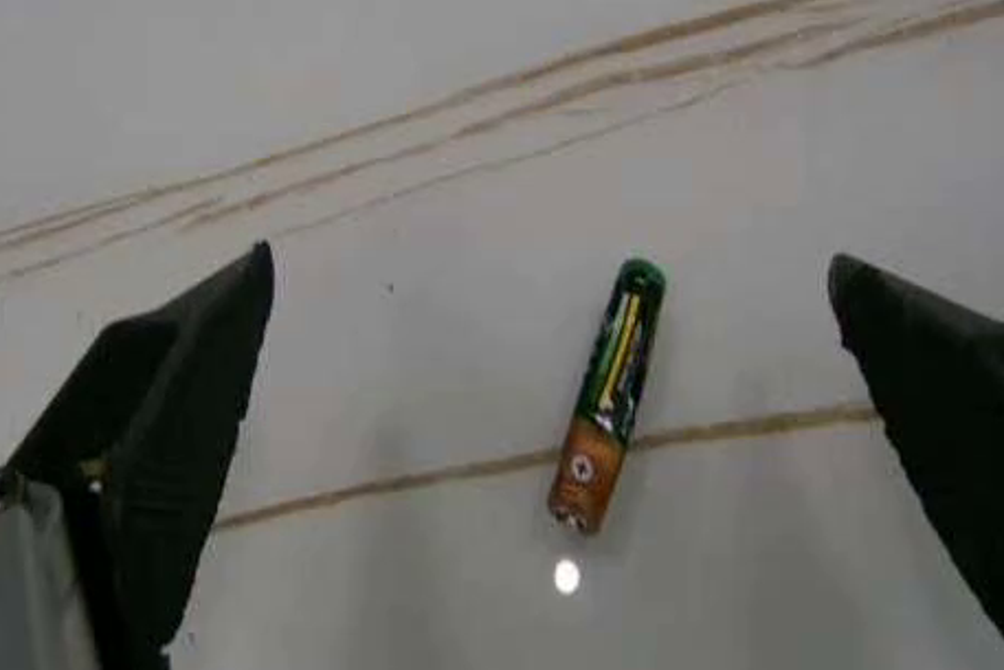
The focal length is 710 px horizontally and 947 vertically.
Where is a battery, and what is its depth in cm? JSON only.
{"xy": [611, 389], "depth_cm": 13.6}
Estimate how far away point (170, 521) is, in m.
0.088
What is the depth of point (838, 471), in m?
0.130
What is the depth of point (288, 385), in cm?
15.7
